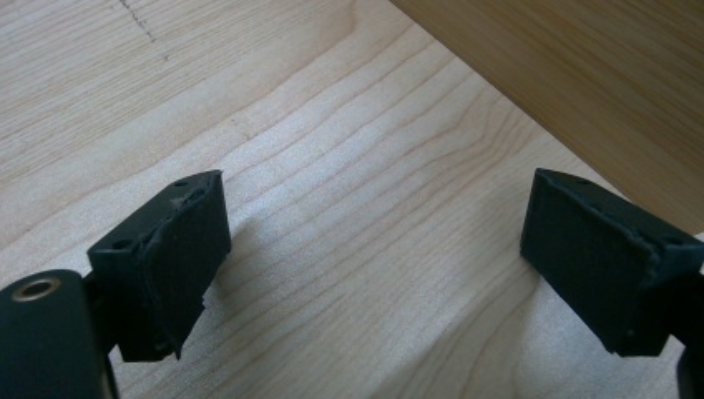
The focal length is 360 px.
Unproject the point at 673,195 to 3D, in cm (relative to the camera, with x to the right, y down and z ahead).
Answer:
(8.4, -0.1, 9.4)

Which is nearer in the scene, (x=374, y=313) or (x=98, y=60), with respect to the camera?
(x=374, y=313)

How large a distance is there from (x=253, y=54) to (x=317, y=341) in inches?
3.88

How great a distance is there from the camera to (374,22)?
5.29 inches

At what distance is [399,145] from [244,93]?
5.4cm

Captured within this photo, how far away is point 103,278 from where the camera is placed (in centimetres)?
5.8

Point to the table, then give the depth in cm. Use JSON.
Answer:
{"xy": [349, 185], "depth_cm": 10.7}

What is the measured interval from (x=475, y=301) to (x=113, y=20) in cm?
15.8

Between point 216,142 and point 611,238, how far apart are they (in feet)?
0.343

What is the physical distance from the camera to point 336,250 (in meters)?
0.099

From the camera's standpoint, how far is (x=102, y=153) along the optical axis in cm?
11.0

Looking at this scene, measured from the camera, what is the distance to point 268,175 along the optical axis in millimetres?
108

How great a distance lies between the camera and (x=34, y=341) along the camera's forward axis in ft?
0.158

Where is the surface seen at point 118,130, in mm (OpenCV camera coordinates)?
(-74, -22, 114)

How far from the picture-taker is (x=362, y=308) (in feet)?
0.304

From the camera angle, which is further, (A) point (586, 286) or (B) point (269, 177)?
(B) point (269, 177)

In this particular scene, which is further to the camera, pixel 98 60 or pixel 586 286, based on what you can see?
pixel 98 60

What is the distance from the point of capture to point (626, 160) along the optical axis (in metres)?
0.098
